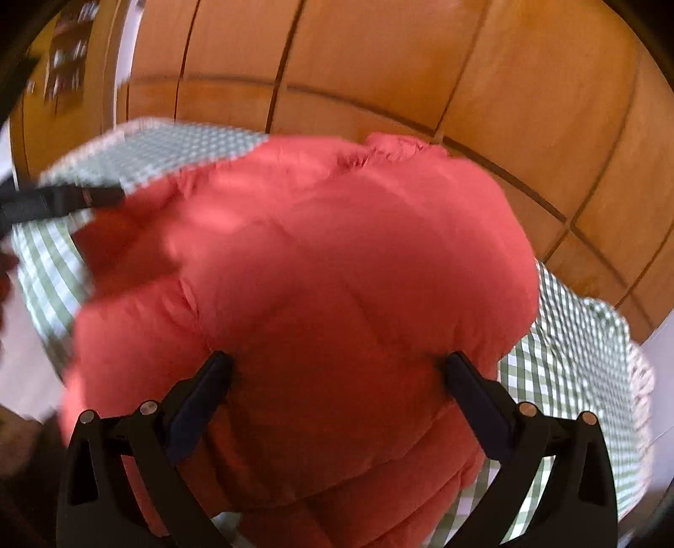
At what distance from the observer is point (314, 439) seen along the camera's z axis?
0.091 meters

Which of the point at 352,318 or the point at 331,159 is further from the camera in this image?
the point at 331,159

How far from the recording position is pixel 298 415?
9.6cm

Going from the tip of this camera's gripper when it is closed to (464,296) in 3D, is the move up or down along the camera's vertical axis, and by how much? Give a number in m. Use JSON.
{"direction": "up", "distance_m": 0.030}

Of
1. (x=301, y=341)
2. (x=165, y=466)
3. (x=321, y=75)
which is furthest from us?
(x=321, y=75)

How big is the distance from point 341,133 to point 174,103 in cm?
61.2

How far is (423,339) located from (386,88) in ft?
1.794

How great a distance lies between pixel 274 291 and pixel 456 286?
0.096 m

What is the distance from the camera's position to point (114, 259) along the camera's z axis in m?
0.160

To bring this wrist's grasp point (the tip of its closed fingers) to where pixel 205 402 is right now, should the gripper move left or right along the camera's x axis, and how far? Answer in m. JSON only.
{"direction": "left", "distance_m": 0.051}

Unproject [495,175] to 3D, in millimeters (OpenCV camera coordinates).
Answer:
(349, -236, 449)

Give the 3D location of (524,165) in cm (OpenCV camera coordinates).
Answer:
(40.1, -25.2, 39.7)

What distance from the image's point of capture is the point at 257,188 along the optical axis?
242 millimetres

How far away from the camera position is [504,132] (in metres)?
0.376

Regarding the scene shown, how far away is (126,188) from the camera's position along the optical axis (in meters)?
0.299

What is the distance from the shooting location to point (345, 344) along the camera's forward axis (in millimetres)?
111

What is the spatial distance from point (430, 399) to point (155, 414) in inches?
4.33

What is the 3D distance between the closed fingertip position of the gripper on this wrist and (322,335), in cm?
2.3

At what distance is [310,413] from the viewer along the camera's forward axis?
0.097 metres

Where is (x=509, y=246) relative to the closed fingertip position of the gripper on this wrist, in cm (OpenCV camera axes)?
(12.4, -6.3, 2.5)

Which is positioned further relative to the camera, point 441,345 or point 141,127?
point 141,127

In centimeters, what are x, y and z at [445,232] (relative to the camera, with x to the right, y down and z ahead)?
(6.8, -3.2, 14.6)

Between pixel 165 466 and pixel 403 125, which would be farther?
pixel 403 125

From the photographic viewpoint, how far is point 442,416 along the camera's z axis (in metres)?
0.105

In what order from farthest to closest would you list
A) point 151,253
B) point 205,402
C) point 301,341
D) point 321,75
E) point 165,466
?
point 321,75
point 151,253
point 301,341
point 205,402
point 165,466

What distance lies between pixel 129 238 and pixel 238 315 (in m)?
0.156

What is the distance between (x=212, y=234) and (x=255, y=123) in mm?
574
